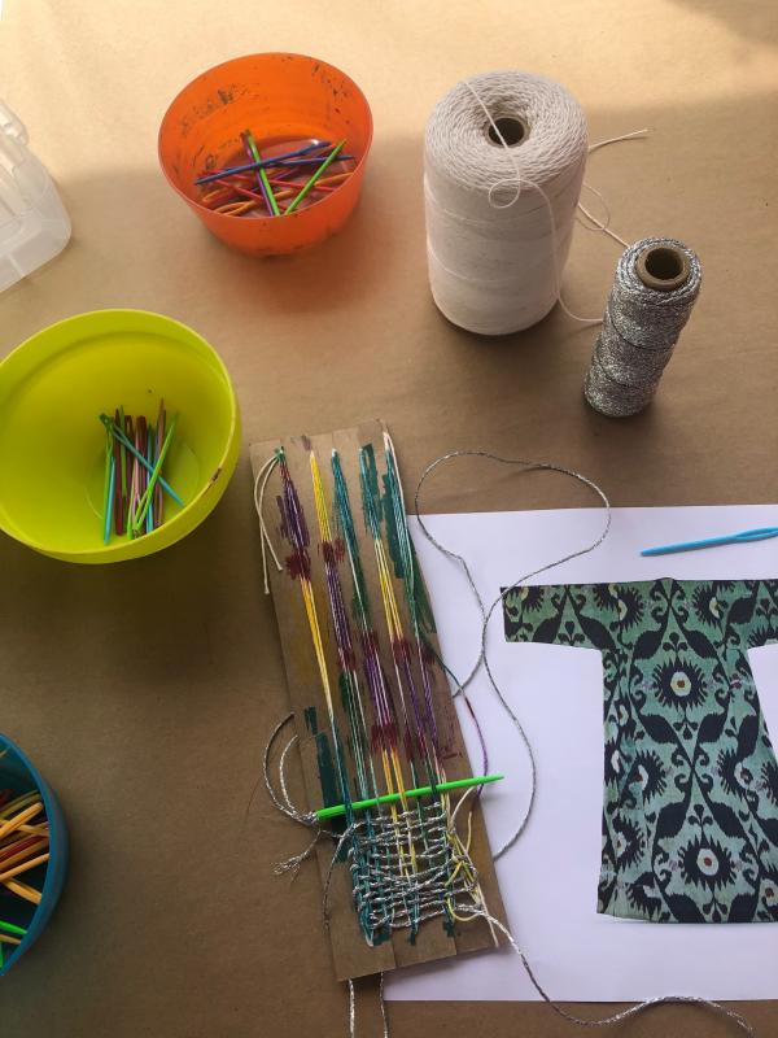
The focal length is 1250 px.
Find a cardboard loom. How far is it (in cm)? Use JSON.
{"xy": [313, 694], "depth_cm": 58.4}
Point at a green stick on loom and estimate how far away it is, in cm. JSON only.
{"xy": [406, 794], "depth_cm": 56.6}
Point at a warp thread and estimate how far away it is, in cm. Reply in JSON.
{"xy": [502, 199], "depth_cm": 55.4}
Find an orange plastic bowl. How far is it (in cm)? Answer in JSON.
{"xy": [269, 118], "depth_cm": 69.4}
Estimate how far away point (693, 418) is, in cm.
63.3
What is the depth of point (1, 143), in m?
0.656
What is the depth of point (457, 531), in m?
0.614
